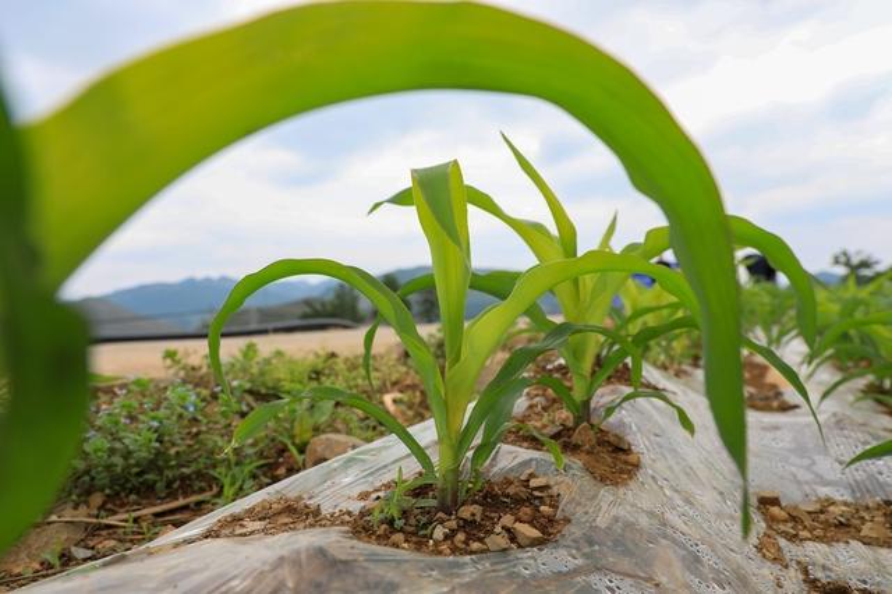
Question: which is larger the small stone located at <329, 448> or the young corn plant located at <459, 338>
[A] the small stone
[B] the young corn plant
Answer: B

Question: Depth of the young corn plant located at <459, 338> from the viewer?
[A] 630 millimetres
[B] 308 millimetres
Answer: A

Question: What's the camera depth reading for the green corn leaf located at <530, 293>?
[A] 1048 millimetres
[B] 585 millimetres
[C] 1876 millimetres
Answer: B

